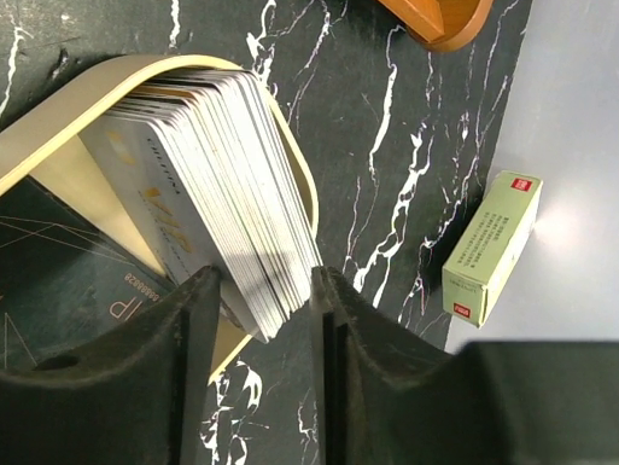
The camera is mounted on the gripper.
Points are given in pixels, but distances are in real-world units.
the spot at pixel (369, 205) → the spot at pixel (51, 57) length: 18 cm.
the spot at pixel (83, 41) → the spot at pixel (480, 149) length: 29 cm.
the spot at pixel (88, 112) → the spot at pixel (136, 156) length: 2 cm.
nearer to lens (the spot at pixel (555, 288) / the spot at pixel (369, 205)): The spot at pixel (369, 205).
